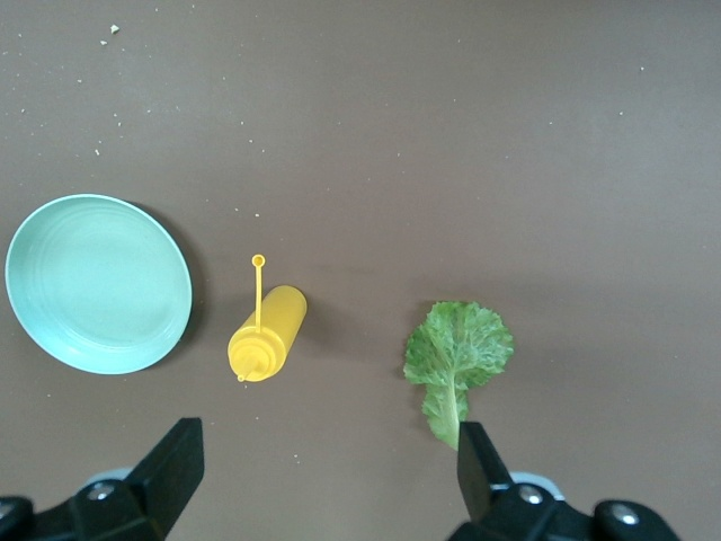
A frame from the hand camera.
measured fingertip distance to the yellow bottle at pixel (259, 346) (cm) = 19.2
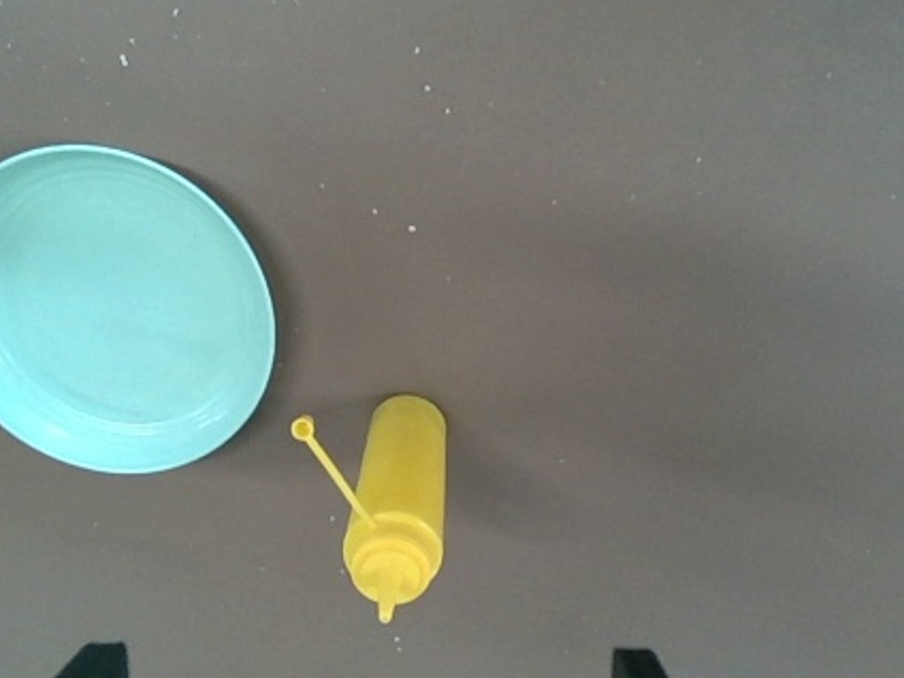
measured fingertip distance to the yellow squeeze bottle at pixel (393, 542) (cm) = 21.3
